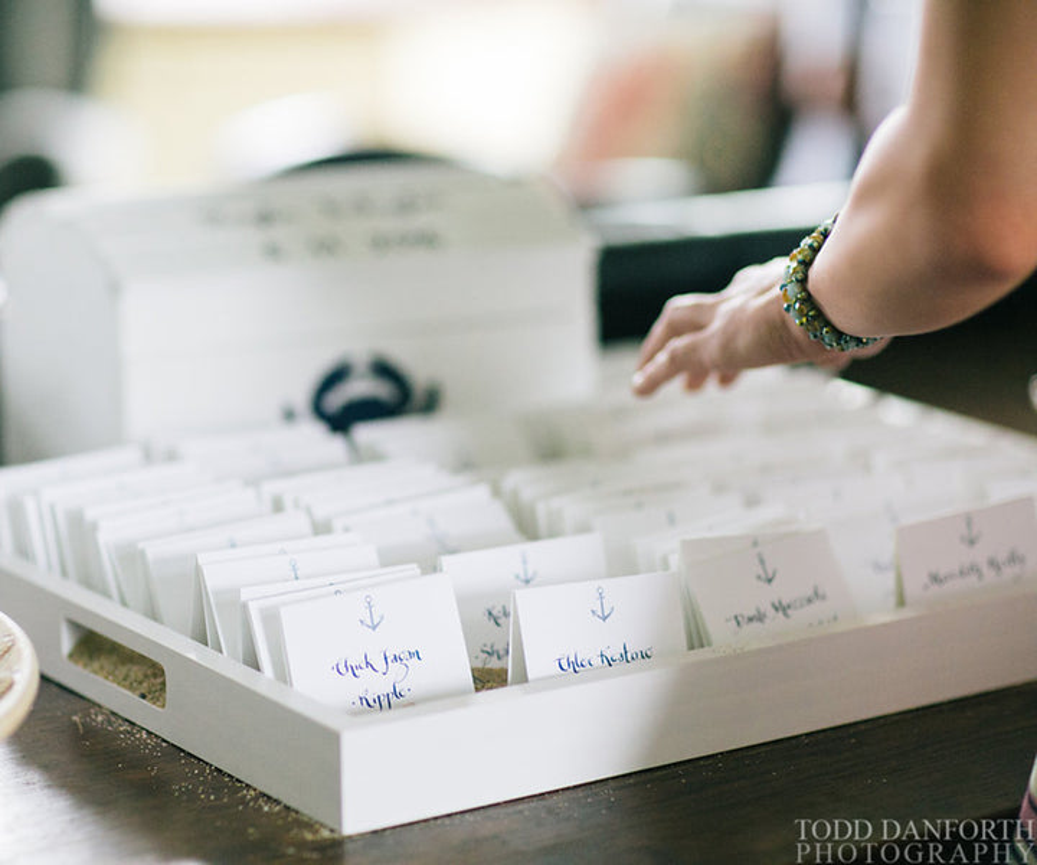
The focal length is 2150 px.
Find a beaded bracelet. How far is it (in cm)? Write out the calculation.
Location: (805, 300)
Edges: (798, 245), (831, 348)
Apparent size = √((831 − 798)² + (348 − 245)²) = 108 px
True size ≈ 5.8 cm
Depth = focal length × true size / apparent size = 2150 × 5.8 / 108 = 115.5 cm
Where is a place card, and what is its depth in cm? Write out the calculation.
Location: (378, 646)
Edges: (285, 652), (463, 640)
Apparent size = √((463 − 285)² + (652 − 640)²) = 178 px
True size ≈ 9.5 cm
Depth = focal length × true size / apparent size = 2150 × 9.5 / 178 = 114.7 cm
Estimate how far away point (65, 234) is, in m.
1.666
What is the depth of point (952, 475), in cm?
145.0
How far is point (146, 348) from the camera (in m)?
1.611
